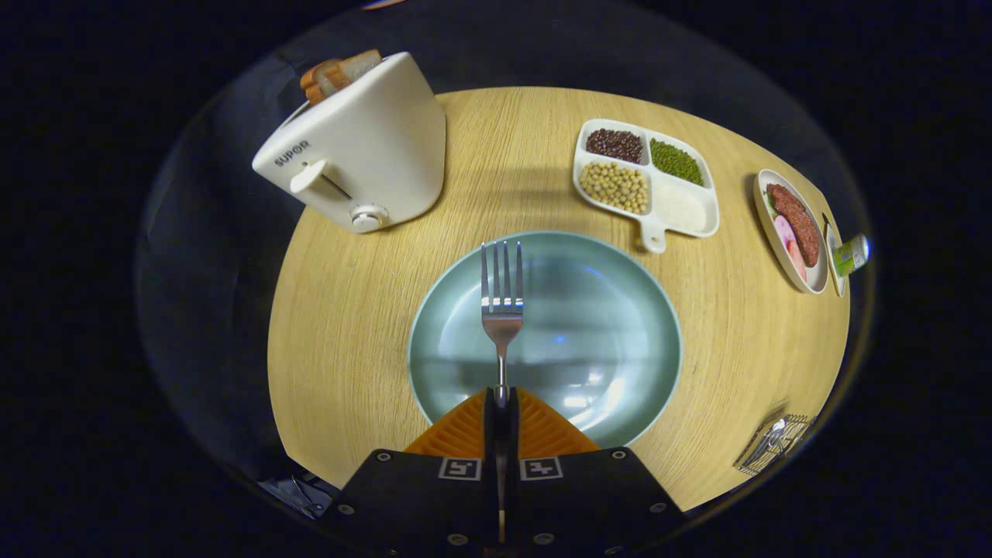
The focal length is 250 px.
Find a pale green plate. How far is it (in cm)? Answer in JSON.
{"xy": [594, 355], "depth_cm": 17.8}
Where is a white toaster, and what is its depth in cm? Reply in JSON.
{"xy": [353, 153], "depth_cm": 12.4}
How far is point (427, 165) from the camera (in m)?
0.194
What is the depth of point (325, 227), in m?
0.263
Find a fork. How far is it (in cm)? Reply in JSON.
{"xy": [511, 322], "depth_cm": 14.6}
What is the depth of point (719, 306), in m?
0.172
